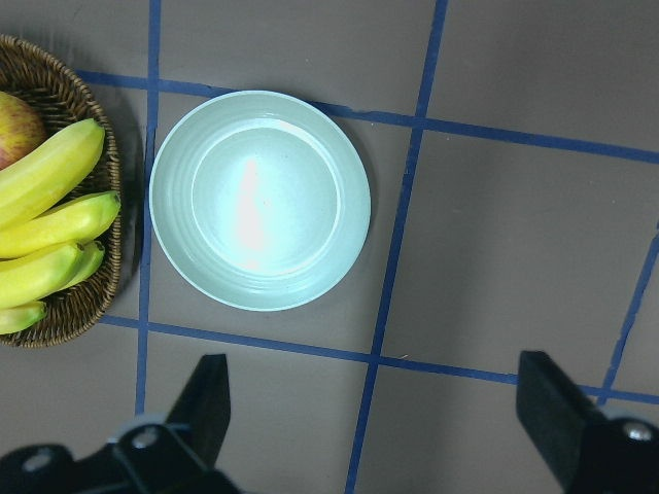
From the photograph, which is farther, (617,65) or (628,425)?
(617,65)

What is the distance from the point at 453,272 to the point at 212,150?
0.251 meters

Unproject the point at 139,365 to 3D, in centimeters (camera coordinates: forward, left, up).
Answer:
(50.5, 20.8, -12.6)

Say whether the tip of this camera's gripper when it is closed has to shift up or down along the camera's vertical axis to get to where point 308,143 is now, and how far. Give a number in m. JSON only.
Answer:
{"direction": "up", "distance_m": 0.129}

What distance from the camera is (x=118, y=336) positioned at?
0.496 meters

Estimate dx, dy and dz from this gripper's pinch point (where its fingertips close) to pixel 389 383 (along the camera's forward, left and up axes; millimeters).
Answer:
(341, -43, -104)

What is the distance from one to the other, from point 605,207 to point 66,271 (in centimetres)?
47.5

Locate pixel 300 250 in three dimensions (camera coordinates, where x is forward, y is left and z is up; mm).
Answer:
(454, 35, -5)

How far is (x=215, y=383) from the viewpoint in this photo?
13.0 cm

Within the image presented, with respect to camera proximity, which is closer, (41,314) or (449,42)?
(449,42)

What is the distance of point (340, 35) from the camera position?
0.410m

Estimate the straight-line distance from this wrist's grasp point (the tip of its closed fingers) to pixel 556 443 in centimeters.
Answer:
6.0

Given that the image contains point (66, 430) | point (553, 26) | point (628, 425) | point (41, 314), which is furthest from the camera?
point (66, 430)

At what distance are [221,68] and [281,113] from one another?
0.068 m

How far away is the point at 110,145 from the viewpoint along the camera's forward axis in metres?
0.405

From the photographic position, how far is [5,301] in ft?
1.321

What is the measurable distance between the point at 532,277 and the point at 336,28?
0.291m

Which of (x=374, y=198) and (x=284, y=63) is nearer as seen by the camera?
(x=284, y=63)

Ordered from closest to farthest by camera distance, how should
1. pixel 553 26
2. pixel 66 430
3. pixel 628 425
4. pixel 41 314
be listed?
pixel 628 425 → pixel 553 26 → pixel 41 314 → pixel 66 430

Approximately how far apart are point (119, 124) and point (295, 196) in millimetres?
172

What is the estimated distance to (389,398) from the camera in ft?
1.655

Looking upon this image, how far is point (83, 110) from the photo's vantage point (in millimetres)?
410

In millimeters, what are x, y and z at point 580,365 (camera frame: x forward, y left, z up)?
(486, -245, -122)

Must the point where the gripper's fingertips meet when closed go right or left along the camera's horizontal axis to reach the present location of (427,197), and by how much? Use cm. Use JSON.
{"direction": "right", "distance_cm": 7.2}

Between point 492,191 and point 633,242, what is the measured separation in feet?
0.468

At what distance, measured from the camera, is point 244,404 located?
1.684ft

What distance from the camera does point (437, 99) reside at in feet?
1.382
